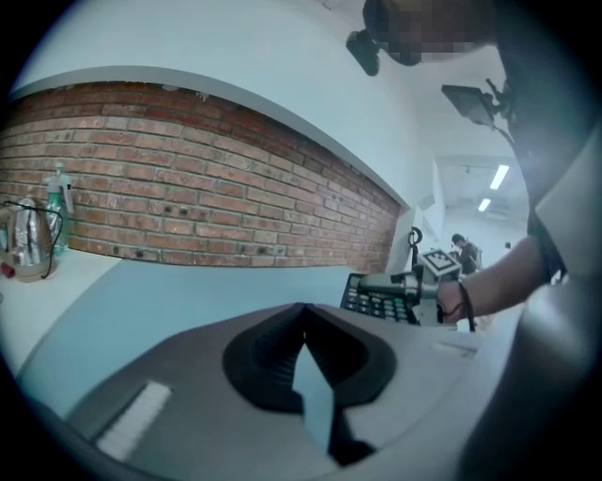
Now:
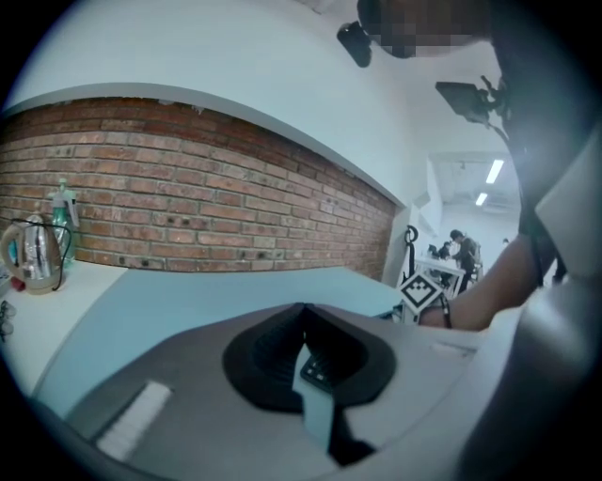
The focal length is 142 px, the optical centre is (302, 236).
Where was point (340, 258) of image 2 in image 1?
[342, 257]
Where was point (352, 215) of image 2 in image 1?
[356, 213]
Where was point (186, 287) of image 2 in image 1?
[181, 281]
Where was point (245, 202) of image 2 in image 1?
[247, 194]
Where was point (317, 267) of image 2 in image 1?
[319, 265]
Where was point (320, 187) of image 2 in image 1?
[325, 182]
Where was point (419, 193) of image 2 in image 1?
[424, 195]
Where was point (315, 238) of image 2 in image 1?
[318, 235]
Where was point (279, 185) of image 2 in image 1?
[284, 178]
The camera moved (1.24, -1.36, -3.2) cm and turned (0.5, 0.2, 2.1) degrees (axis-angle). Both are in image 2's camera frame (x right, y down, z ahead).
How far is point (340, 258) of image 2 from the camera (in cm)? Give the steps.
In image 1: (342, 257)
Lens distortion: small
With the camera's turn undone = (342, 257) rotated by (-0.5, -0.2, -2.1) degrees = (342, 257)
Shift in x = 342 - 340 = 2 px, too small to triangulate
Depth by eye ≈ 101.8 cm
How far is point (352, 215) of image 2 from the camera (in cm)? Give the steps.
In image 1: (356, 213)
Lens distortion: small
With the camera's turn undone = (356, 213) rotated by (-0.5, -0.2, -2.1) degrees = (355, 212)
Shift in x = 355 - 352 = 3 px, too small to triangulate
Depth by eye ≈ 101.9 cm
